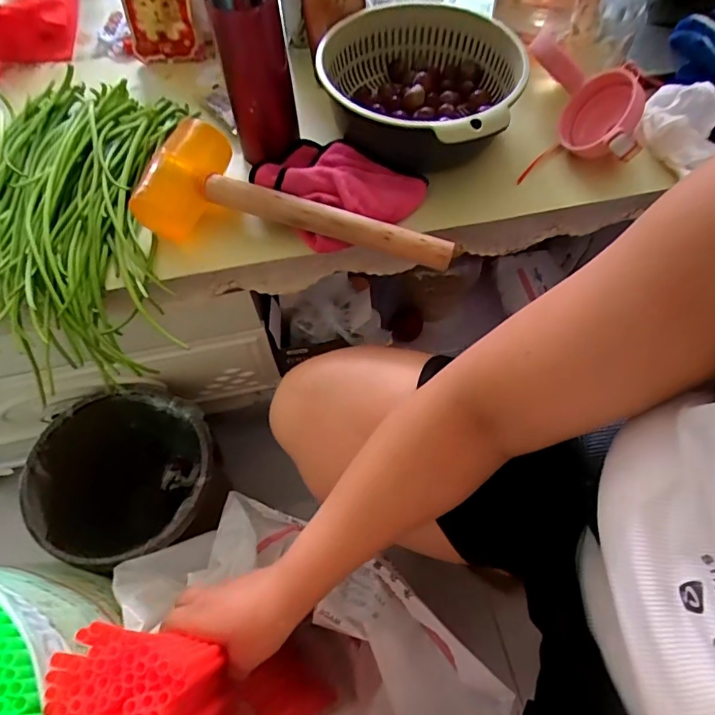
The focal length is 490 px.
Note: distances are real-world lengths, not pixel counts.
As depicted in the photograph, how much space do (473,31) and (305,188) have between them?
327 mm

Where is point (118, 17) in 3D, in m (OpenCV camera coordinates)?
(-0.339, -0.482, 0.716)

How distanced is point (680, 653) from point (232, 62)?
1.854ft

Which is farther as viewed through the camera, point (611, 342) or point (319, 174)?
point (319, 174)

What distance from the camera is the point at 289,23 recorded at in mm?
658

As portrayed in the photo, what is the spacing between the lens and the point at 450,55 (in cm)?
64.3

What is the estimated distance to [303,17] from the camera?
62.3 centimetres

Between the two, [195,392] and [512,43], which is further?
[195,392]

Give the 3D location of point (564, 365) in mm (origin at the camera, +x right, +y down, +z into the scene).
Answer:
(126, 5, 297)

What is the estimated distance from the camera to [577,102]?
0.58 m

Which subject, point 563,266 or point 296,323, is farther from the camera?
point 563,266

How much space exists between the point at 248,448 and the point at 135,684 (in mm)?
571

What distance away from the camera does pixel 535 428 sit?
0.34m

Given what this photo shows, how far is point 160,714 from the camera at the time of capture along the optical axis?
30.1 cm

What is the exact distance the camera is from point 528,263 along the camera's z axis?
844 mm

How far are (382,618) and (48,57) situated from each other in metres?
0.83

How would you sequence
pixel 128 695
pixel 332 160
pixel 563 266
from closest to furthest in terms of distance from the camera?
1. pixel 128 695
2. pixel 332 160
3. pixel 563 266

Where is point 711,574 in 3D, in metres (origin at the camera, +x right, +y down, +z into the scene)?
(0.189, 0.116, 0.256)

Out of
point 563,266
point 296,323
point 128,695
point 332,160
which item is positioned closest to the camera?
point 128,695

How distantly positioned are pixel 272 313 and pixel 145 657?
0.45m

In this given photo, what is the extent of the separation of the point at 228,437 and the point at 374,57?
0.61 metres

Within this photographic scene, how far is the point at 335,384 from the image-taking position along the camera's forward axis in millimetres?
451

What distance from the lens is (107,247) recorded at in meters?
0.50
